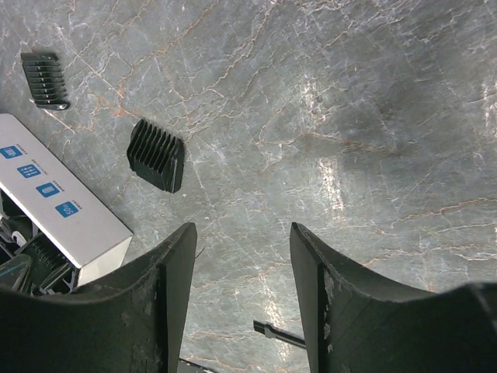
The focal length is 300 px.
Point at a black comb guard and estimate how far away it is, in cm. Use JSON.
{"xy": [156, 153], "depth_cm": 23.3}
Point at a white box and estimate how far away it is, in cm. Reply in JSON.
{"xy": [66, 211], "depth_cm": 29.2}
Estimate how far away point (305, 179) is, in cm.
19.0
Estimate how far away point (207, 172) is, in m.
0.229
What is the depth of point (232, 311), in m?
0.282
